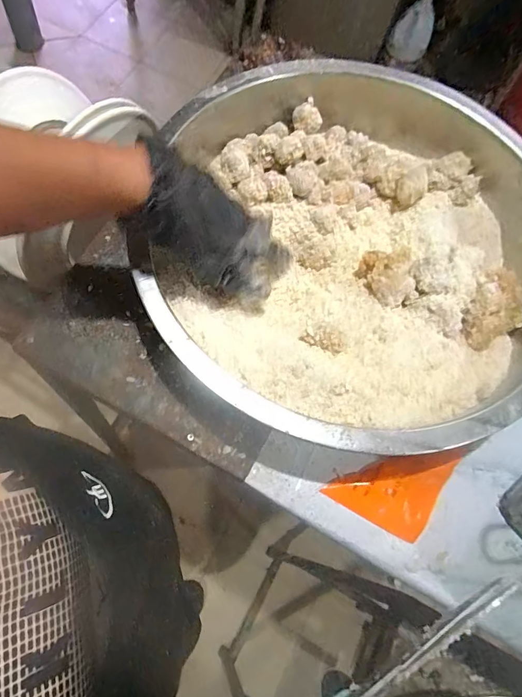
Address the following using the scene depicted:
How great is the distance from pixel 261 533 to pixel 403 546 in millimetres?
881

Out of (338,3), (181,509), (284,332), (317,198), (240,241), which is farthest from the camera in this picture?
(338,3)

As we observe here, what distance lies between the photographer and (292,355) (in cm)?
32.3

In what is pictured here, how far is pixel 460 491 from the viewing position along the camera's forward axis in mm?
380

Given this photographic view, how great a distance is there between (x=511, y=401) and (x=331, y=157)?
0.286 m

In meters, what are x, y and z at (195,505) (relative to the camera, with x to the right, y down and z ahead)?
(-0.200, 0.465, 1.159)

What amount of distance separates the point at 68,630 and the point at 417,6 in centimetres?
219.6

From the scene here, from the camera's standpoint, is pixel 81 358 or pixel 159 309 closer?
pixel 159 309

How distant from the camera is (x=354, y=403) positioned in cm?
32.3

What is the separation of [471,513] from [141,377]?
1.016 feet

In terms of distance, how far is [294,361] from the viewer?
0.318 metres

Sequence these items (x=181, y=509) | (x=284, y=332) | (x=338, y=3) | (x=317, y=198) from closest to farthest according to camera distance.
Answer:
(x=284, y=332), (x=317, y=198), (x=181, y=509), (x=338, y=3)

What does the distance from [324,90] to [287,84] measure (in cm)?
4.2

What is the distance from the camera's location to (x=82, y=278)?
0.390m

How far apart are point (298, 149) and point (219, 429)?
0.956 feet

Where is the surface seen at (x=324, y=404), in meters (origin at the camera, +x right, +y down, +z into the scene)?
(0.044, 0.044, 0.319)

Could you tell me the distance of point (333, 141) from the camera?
463mm

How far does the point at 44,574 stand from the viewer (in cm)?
16.5

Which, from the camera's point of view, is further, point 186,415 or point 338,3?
point 338,3

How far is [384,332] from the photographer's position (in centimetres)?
35.1

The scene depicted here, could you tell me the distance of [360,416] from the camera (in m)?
0.323

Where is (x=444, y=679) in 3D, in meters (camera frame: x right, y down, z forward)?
(0.187, 0.349, 0.443)
